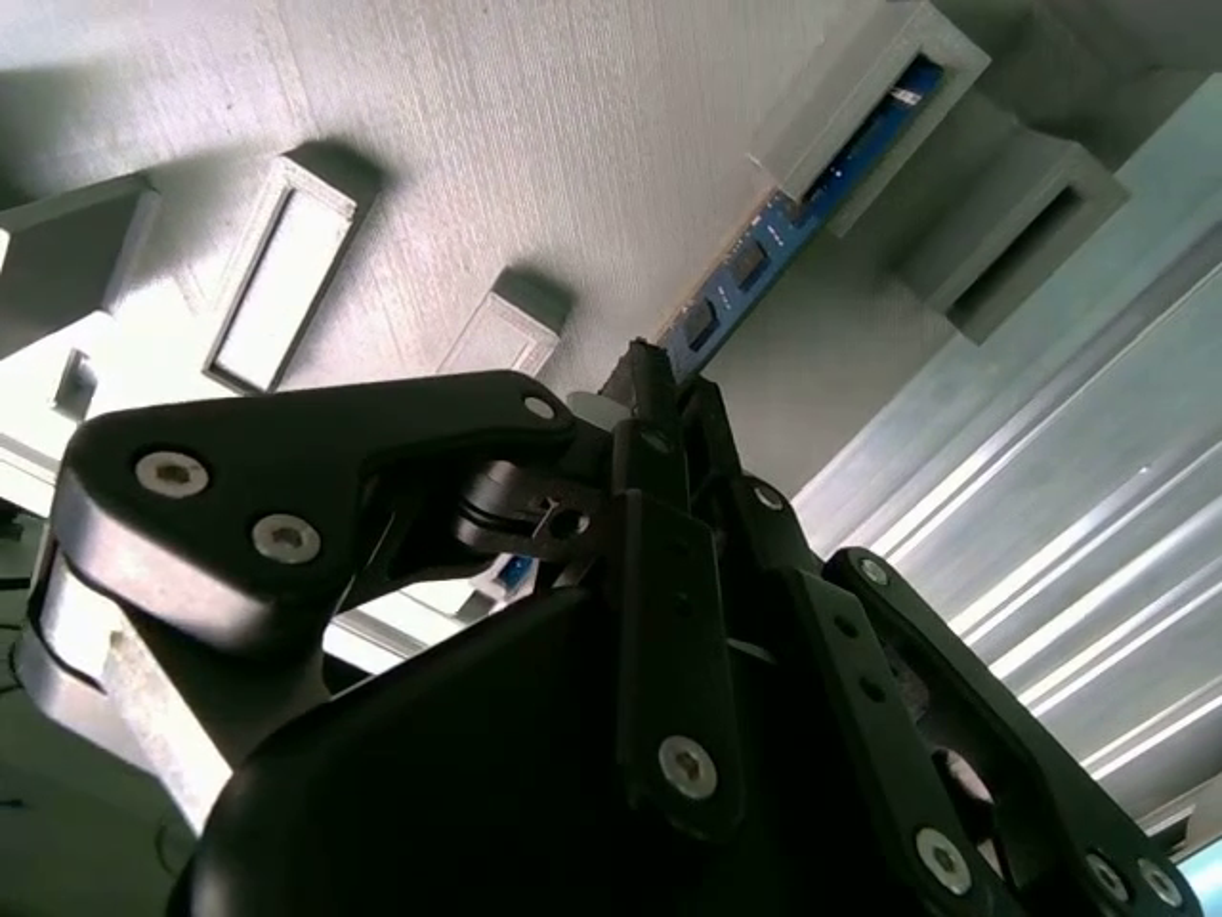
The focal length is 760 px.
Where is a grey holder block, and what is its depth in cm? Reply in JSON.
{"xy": [1045, 195], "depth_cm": 12.9}
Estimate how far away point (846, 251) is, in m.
0.160
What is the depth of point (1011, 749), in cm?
9.2
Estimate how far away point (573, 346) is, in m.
0.173
